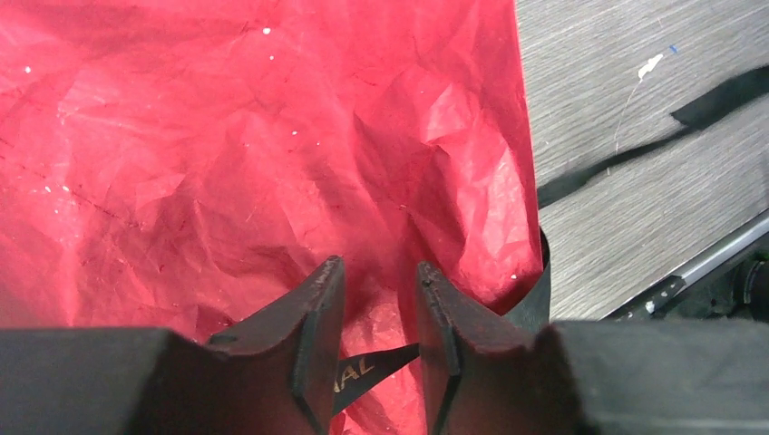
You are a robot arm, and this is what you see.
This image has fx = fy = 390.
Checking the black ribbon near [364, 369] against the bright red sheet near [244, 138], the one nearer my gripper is the black ribbon.
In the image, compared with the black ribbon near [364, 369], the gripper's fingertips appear higher.
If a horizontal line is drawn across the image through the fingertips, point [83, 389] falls below it.
